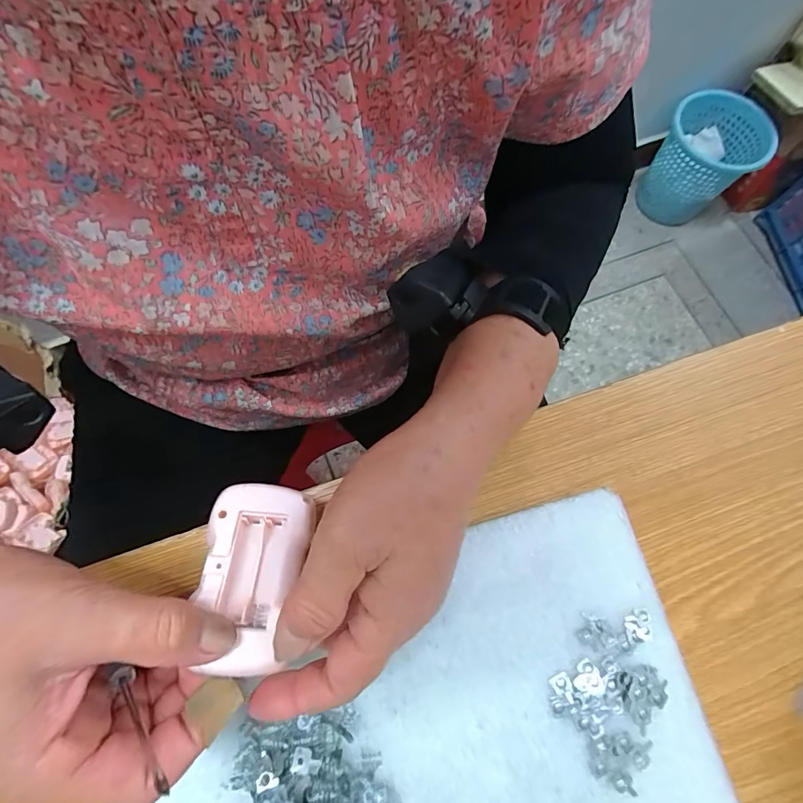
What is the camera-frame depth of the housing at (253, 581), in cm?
20.8
